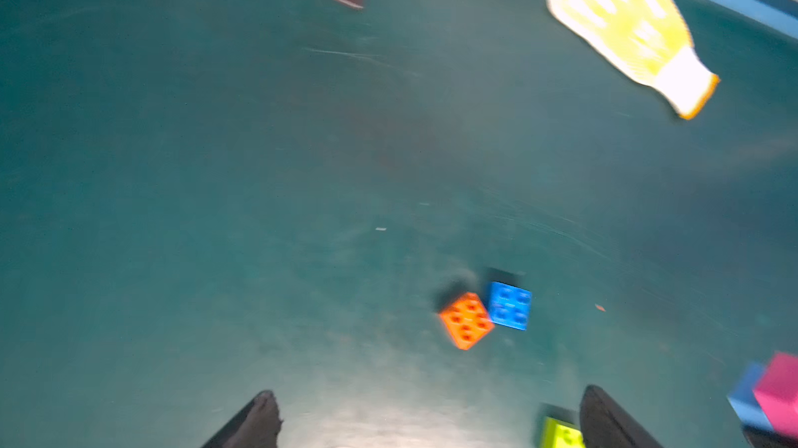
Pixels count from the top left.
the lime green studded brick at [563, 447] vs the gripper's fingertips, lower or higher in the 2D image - Lower
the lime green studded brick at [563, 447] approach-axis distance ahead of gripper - 9.5 centimeters
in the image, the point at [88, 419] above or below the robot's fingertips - Below
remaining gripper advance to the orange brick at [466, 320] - 13.9 centimeters
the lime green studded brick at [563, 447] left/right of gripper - Right
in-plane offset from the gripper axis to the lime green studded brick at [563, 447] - 10.9 centimeters to the right, 20.8 centimeters down
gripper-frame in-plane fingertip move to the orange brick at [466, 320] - 3.0 centimeters to the right, 12.2 centimeters down
